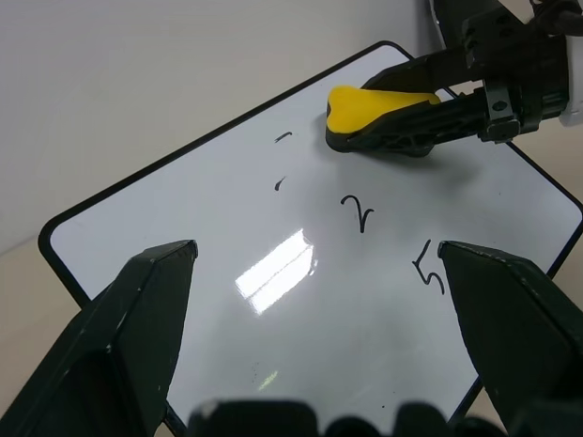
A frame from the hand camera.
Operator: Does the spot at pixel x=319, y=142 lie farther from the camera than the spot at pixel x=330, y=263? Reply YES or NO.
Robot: YES
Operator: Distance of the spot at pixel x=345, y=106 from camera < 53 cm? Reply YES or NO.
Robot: YES
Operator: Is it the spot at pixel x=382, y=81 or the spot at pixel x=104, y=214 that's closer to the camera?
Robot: spot at pixel x=104, y=214
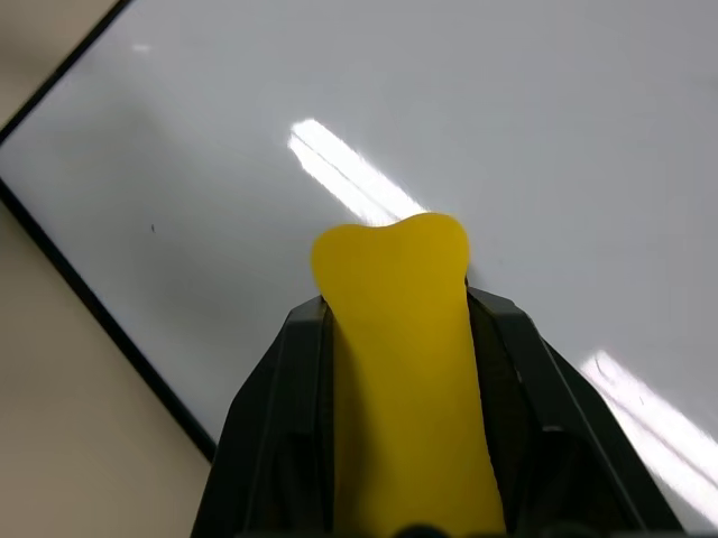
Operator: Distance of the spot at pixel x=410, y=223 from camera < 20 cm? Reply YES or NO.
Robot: YES
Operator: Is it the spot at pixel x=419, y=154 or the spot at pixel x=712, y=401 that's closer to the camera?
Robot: spot at pixel x=712, y=401
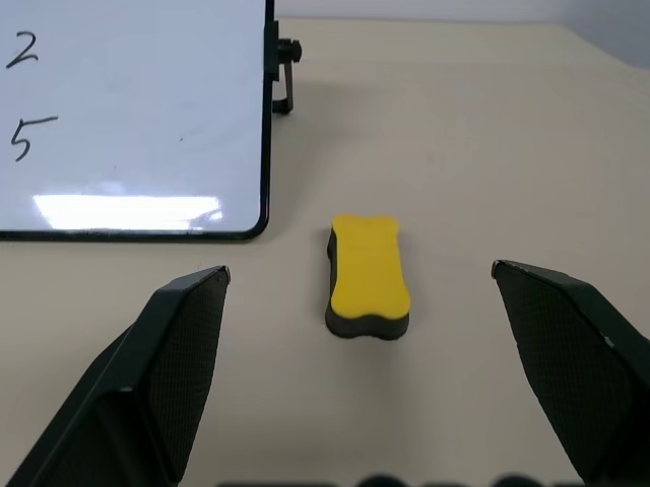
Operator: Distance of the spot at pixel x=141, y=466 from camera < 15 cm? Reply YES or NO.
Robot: YES
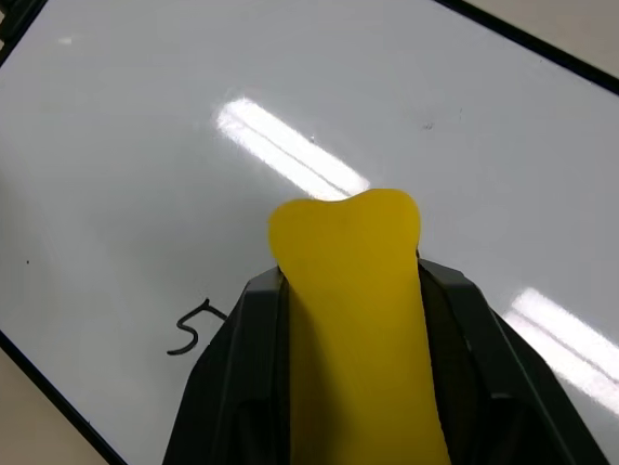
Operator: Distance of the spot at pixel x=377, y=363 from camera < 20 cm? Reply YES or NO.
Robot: YES
